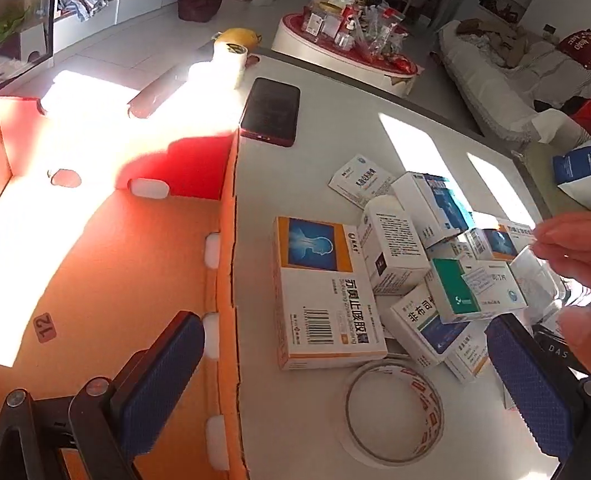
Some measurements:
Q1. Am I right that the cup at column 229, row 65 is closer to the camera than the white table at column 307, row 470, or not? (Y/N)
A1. N

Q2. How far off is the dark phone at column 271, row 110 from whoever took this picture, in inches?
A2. 17.3 inches

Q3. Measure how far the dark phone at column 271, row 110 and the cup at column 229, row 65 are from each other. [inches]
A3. 3.8 inches

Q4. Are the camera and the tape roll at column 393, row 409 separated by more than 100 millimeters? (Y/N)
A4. Y

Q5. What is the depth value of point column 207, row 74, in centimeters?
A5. 40.7 centimeters

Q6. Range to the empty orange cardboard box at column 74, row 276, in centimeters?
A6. 22.7 centimeters

